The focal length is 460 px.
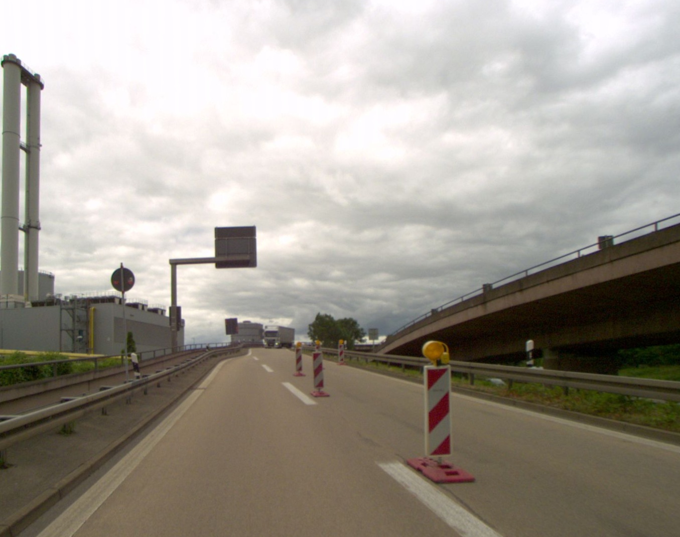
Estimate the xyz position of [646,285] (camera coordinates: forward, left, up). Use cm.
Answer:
(1959, -1069, -86)

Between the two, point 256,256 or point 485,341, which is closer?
point 256,256

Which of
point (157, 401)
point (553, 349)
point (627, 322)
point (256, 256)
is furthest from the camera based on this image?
point (256, 256)

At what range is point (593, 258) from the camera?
19813mm

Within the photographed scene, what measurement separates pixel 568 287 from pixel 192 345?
70.5 ft

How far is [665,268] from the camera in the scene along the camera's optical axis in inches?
681

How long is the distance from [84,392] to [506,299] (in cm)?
2039

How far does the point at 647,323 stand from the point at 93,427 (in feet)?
74.3

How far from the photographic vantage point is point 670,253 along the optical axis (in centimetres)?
1719

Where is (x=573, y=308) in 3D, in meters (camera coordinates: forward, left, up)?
(23.87, -10.27, -2.10)

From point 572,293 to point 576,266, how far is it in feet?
3.99

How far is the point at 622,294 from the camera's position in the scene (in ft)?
68.5

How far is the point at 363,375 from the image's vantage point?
21334 millimetres

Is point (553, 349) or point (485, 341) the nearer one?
point (553, 349)

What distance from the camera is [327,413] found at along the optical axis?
10.4 metres

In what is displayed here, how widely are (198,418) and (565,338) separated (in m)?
22.3

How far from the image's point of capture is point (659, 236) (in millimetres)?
17680

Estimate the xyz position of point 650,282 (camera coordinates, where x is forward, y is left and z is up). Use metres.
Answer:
(19.40, -10.72, -0.78)

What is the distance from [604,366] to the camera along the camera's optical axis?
27854 mm

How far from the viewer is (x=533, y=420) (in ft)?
32.5

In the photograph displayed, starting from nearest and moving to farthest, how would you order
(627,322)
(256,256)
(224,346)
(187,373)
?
(187,373) → (627,322) → (256,256) → (224,346)

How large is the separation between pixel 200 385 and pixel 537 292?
49.9 feet

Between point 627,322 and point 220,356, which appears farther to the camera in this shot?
point 220,356
